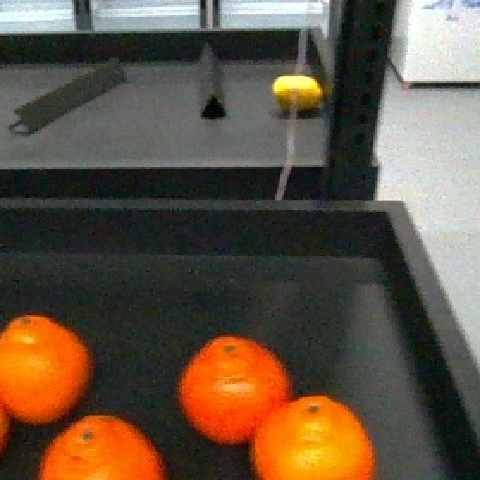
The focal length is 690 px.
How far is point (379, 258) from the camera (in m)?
0.836
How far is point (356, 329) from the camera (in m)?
0.730
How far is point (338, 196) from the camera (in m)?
0.835
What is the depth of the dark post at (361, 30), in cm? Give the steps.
True size ≈ 5.3 cm
Opposite edges: (340, 27), (390, 34)
Size in the image = √((390 - 340)² + (34 - 27)²) = 50 px
Depth = focal length · true size / size in the image = 690 · 5.3 / 50 = 73.1 cm
